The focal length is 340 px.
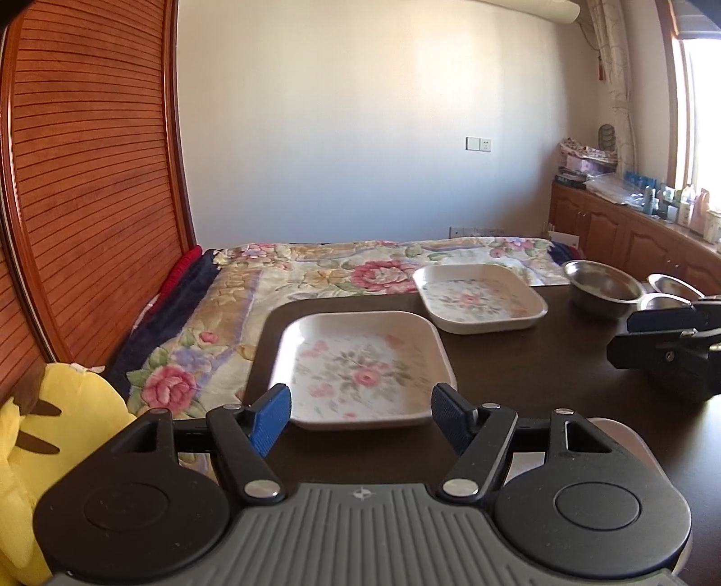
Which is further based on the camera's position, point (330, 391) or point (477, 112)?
point (477, 112)

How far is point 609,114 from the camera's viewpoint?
5.015 ft

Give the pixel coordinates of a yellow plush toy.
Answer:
[54, 428]

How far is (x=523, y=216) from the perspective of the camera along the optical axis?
2.063 metres

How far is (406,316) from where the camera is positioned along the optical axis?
13.66 inches

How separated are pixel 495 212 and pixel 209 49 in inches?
83.67

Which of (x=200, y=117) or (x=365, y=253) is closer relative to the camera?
(x=365, y=253)

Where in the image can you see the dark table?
[518, 374]

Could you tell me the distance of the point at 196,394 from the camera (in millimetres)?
583

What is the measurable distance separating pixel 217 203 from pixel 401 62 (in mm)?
1419

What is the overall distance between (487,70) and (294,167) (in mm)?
1362

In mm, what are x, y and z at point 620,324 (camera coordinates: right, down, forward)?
(335, 16, 346)

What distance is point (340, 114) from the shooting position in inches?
66.98

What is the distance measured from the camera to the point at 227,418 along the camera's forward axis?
0.087 metres

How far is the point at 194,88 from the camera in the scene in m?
1.502

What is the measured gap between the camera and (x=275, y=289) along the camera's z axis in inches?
39.39

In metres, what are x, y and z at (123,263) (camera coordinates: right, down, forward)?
(-0.620, -0.127, 0.696)

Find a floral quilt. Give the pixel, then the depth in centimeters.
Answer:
(316, 271), 115.7 centimeters

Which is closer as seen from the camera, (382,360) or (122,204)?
(382,360)

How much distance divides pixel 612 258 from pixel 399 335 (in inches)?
69.20
